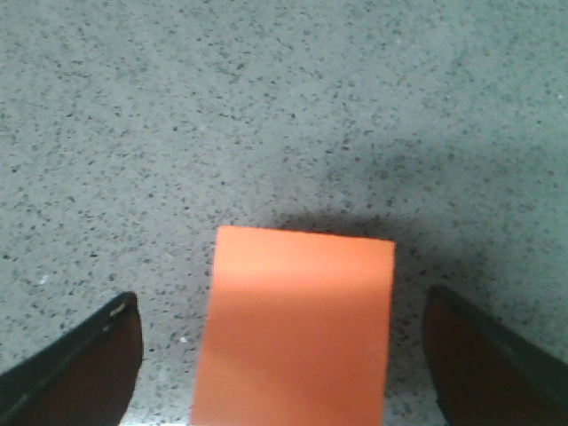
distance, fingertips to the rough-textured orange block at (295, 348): 2.5 cm
